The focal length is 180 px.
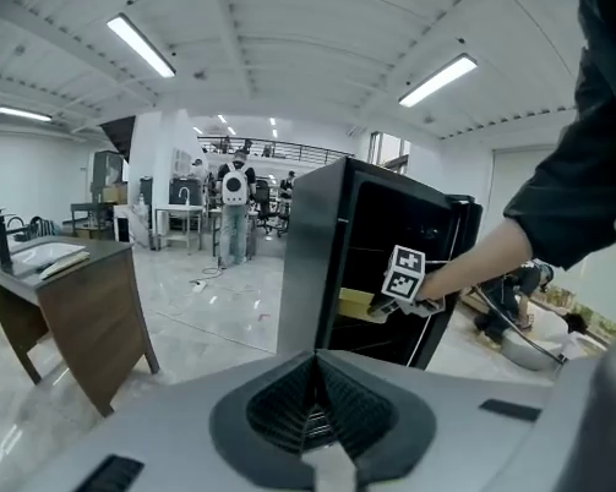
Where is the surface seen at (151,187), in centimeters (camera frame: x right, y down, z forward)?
(-270.5, -105.9, 259.9)

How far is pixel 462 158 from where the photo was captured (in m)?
2.723

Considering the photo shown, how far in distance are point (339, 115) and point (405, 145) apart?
106.25 inches

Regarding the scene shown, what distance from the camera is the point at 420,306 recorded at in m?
0.343

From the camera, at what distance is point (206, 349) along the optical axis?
1.040m

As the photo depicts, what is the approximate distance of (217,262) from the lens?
8.557ft

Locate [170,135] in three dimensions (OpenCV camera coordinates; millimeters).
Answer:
(-2451, -2049, 2647)

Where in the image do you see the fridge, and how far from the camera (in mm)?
(317, 244), 384 mm

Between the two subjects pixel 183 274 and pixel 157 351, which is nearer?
pixel 157 351

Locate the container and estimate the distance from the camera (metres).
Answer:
[354,307], 0.477 metres

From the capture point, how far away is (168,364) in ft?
2.746

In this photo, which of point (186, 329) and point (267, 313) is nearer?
point (186, 329)

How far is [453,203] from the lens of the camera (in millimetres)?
415

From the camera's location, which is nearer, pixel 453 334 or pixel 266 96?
pixel 453 334

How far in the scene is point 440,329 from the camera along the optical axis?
451 millimetres

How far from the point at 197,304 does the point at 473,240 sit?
1923 millimetres

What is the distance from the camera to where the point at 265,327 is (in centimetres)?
139.9

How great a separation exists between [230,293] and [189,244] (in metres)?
1.581

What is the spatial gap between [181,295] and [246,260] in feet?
4.458
